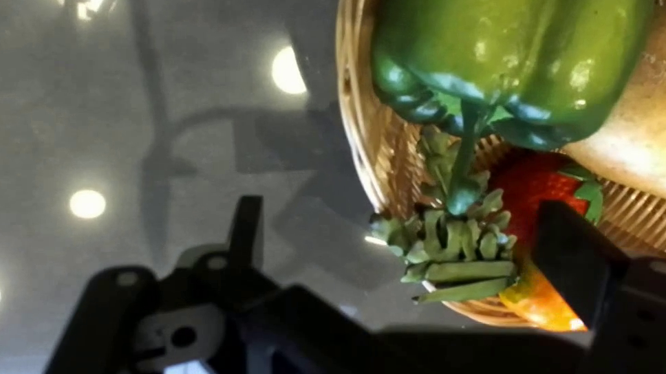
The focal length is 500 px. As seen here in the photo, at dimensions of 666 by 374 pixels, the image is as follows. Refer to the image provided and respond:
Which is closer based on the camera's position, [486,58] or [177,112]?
[486,58]

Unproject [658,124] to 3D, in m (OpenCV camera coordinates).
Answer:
(0.116, -0.023, 0.185)

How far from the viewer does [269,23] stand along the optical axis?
20.5cm

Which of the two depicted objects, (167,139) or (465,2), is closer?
(465,2)

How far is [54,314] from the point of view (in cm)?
25.4

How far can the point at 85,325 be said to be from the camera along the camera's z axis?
0.301ft

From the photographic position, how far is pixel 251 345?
0.314ft

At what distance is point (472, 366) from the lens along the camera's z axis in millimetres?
90

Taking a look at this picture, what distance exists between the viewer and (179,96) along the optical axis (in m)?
0.212

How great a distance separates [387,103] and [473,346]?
10.2cm

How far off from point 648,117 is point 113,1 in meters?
0.201

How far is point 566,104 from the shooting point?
14.6 cm

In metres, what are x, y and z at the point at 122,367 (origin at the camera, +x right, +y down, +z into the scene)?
(-0.035, 0.030, 0.084)

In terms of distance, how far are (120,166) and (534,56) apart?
0.173 m

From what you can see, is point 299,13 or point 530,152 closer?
point 299,13

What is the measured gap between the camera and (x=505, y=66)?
5.61 inches

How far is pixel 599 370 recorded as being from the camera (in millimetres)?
78

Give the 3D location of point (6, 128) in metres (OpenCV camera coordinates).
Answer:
(-0.134, -0.024, 0.201)

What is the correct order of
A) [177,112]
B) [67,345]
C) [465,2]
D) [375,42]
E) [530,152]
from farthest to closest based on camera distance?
1. [530,152]
2. [177,112]
3. [375,42]
4. [465,2]
5. [67,345]

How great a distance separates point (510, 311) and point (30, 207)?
0.223m

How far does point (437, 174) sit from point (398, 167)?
25 mm

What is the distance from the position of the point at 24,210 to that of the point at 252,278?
0.542 ft

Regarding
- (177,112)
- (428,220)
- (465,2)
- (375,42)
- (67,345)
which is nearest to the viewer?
(67,345)
